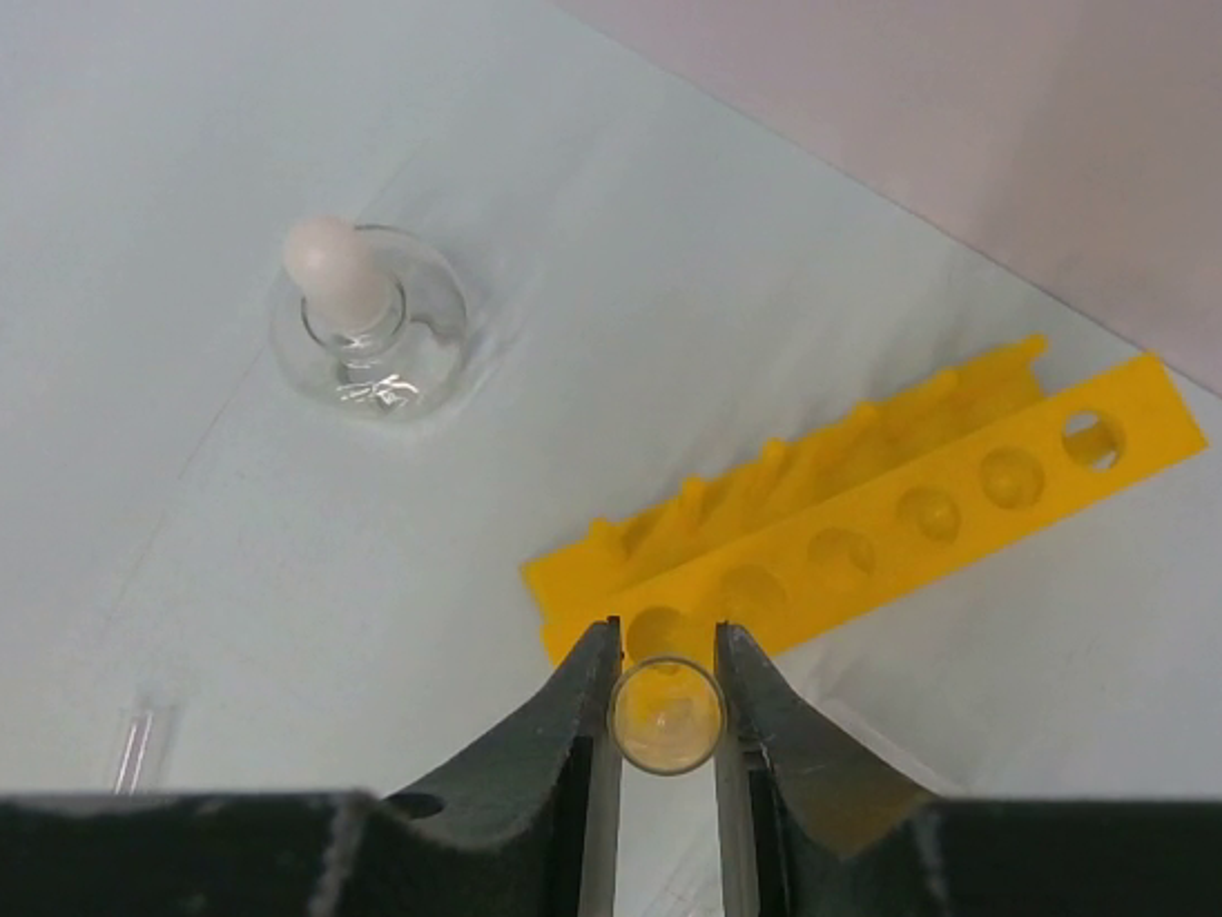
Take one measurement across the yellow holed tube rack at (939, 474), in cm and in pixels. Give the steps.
Physical size: about 24.4 cm
Edge pixels: (550, 651), (1163, 367)
Size in pixels = sqrt((1163 - 550)^2 + (651 - 367)^2) = 676 px
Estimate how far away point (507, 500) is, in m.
0.377
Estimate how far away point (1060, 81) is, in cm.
41.3
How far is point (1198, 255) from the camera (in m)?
0.400
